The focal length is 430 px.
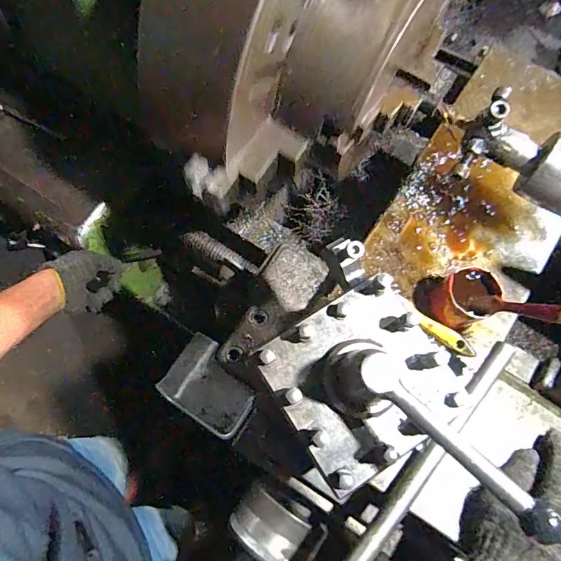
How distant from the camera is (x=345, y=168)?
722mm

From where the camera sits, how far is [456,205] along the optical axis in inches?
22.96

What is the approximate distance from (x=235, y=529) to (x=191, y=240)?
449 mm

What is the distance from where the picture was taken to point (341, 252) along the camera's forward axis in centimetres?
40.8

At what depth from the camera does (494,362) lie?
1.440 ft

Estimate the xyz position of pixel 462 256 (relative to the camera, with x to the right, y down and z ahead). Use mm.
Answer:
(238, -30, 562)

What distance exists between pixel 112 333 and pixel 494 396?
1.162 meters

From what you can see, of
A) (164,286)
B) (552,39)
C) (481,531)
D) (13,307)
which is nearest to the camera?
(481,531)

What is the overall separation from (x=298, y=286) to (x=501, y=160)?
0.929ft

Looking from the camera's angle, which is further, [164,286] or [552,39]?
[552,39]

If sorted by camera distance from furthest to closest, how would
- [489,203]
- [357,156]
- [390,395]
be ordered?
[357,156]
[489,203]
[390,395]

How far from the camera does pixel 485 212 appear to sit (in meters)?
0.582

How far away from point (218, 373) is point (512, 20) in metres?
1.534

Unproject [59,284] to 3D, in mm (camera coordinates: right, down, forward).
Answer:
(-304, 7, 586)

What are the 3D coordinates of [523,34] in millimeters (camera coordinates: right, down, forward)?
(783, -792, 1419)

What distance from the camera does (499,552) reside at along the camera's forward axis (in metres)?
0.369

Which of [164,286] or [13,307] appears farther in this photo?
[164,286]

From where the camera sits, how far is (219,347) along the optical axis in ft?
1.917

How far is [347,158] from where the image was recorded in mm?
715

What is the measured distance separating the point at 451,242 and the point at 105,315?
3.802ft

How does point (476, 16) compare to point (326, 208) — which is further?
point (476, 16)

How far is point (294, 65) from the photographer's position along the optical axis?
16.10 inches

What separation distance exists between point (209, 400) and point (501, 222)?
0.457m
